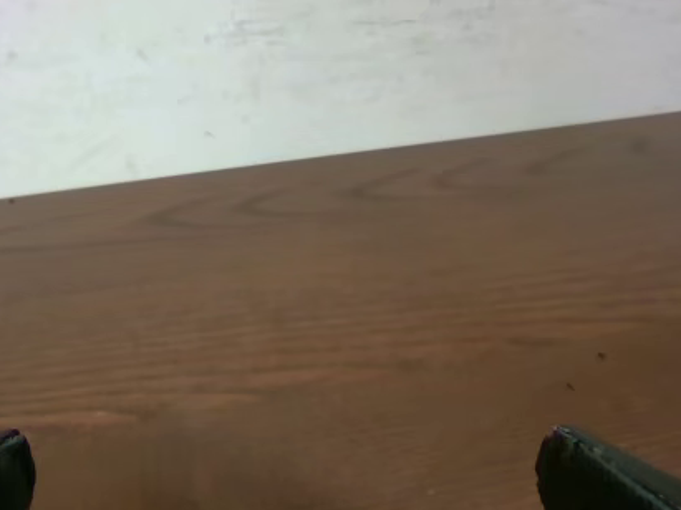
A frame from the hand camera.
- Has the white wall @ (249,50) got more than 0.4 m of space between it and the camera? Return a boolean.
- True
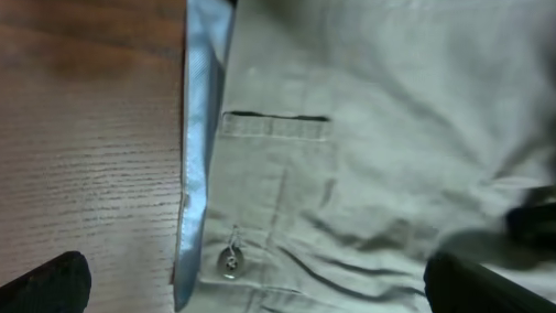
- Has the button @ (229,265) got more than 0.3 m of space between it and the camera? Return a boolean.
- False
